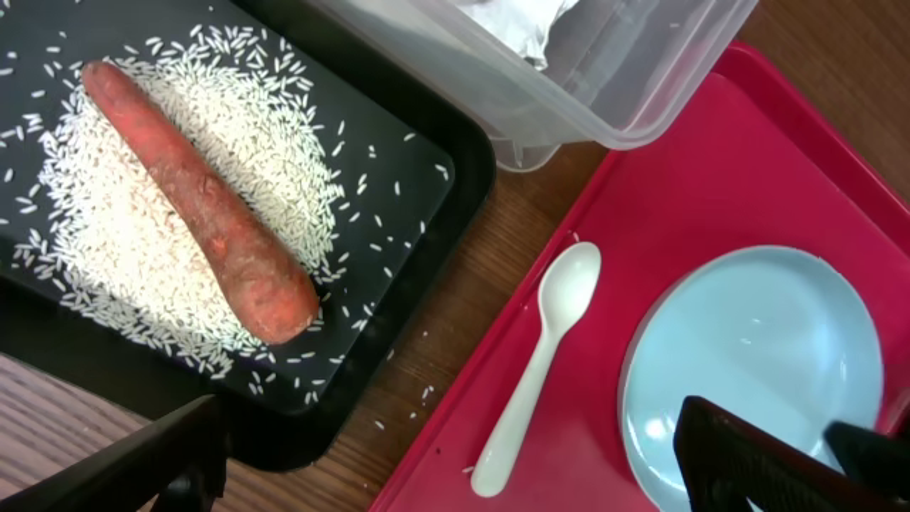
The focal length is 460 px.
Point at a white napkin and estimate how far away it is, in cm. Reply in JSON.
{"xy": [526, 22], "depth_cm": 22.4}
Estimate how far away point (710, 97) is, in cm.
28.1
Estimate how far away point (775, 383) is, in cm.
30.9
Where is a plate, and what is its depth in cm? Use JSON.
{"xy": [752, 371], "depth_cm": 30.4}
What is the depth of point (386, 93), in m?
0.230
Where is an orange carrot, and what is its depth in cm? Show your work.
Pixel: (199, 199)
Endpoints: (96, 61), (299, 333)
Size in the image = √((299 − 96)² + (333 − 61)²) = 339 px
True size ≈ 14.4 cm
Depth = focal length × true size ÷ size in the image = 460 × 14.4 ÷ 339 = 19.5 cm
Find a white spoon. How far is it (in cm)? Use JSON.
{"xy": [541, 361], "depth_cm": 26.2}
